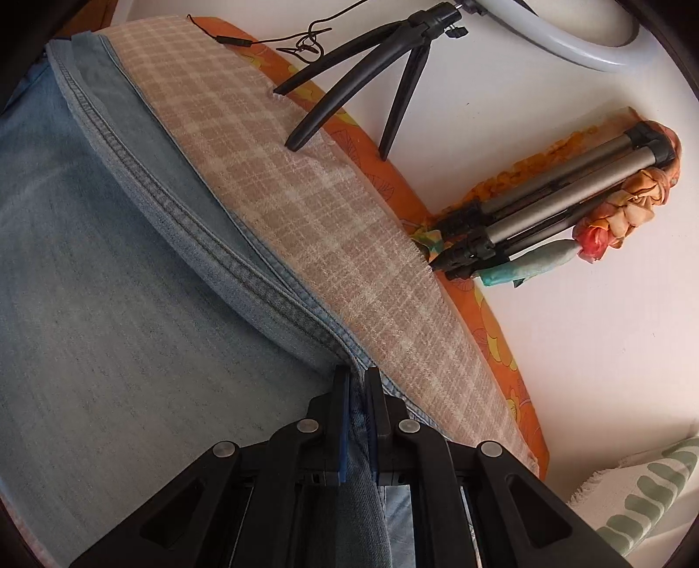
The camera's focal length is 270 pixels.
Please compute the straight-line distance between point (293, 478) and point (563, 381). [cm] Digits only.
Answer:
44.4
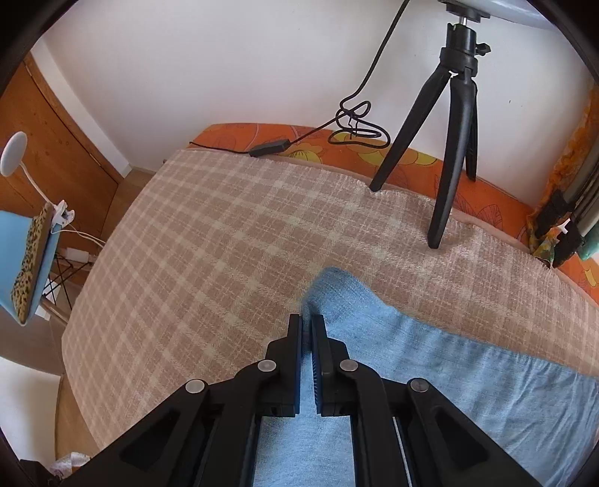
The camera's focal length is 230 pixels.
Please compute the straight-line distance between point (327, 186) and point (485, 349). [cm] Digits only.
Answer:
23.5
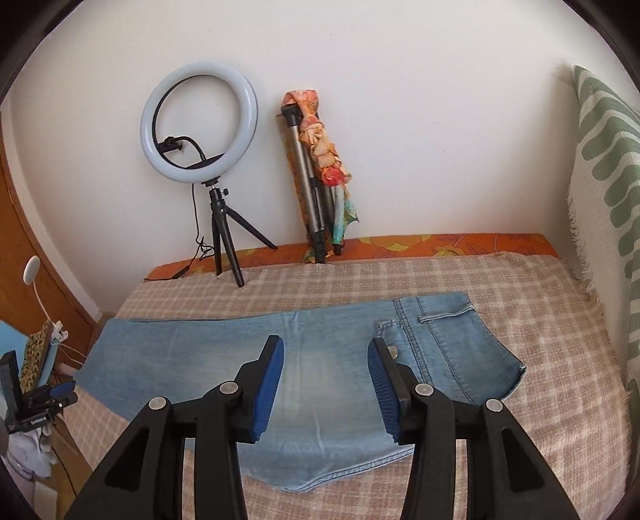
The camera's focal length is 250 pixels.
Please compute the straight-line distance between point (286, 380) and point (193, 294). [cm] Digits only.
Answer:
34.4
